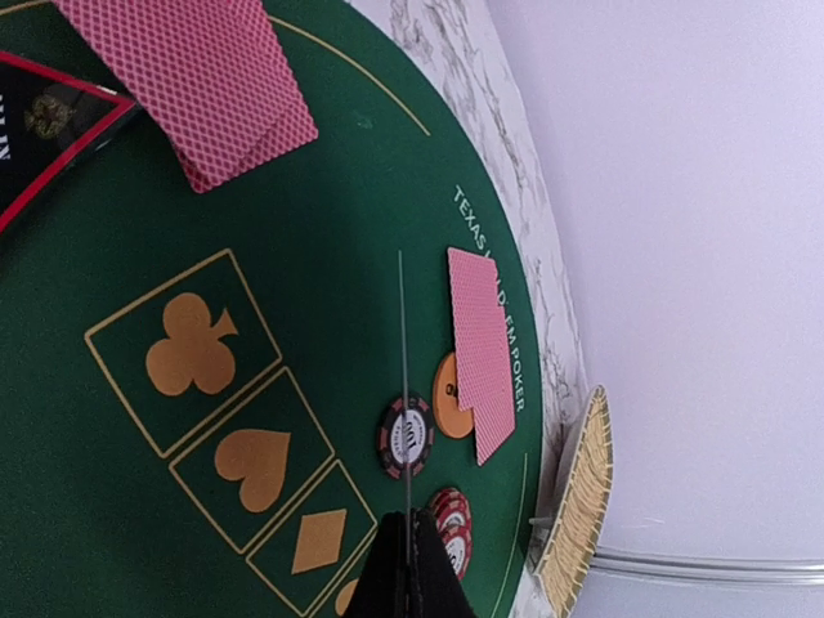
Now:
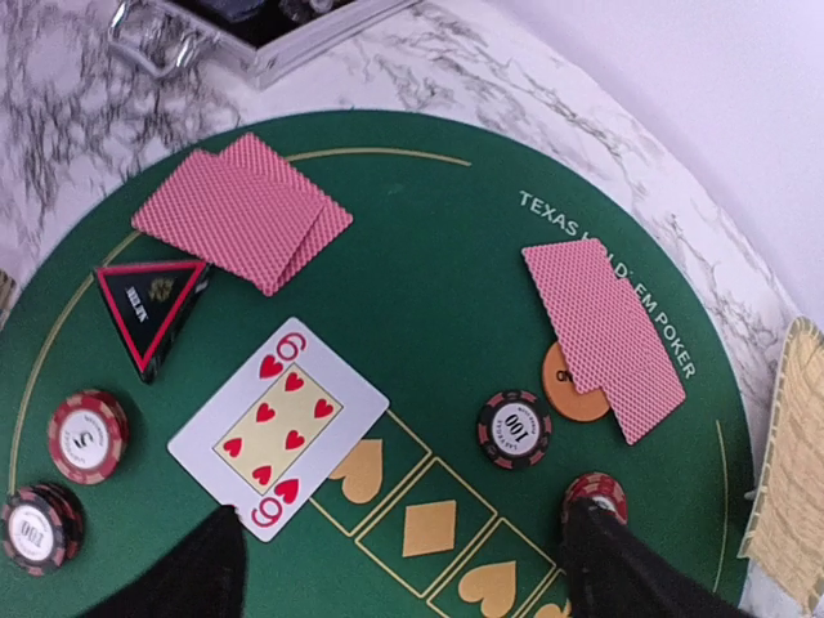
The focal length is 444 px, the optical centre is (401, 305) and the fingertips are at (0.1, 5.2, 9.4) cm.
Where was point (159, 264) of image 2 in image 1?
[61, 72]
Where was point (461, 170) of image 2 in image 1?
[420, 136]
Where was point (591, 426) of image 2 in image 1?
[457, 443]
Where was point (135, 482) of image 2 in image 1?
out of view
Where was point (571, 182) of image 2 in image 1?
[489, 194]
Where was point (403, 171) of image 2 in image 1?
[375, 107]
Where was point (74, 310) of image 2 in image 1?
out of view
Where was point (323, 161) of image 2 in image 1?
[306, 45]
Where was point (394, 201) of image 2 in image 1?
[359, 136]
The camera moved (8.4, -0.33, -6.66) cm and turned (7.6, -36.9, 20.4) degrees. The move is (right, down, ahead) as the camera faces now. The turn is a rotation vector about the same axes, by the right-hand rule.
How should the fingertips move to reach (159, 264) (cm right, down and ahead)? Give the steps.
In image 1: (61, 72)
Lens distortion: too large to triangulate
Estimated depth ≈ 19.6 cm
Right of the camera ≈ -11.9 cm
Down from the camera ≈ -2.0 cm
Offset = (right, down, depth) - fingertips = (-11.9, -2.0, 19.6) - (0.1, 5.2, 9.4) = (-12.0, -7.2, 10.2) cm
Between the fingers? no
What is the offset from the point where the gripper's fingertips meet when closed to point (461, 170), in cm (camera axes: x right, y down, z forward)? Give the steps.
In image 1: (420, 136)
Lens distortion: small
With the camera's turn undone = (420, 136) rotated by (-7.6, 36.9, -20.4) degrees = (677, 119)
Disparity in x = 677 - 461 = 216 px
Pixels from centre = 677 - 401 = 276 px
Depth = (focal length × move right - pixels from centre × move ahead) / disparity = (444 × 8.4 - 276 × (-6.66)) / 216 = (3729.6 - (-1838.16)) / 216 = 5567.76 / 216 = 25.8 cm
Right of the camera ≈ 3.6 cm
Down from the camera ≈ -8.1 cm
Offset = (right, down, depth) - fingertips = (3.6, -8.1, 25.8) - (0.1, 5.2, 9.4) = (3.5, -13.3, 16.4) cm
Between the fingers? no
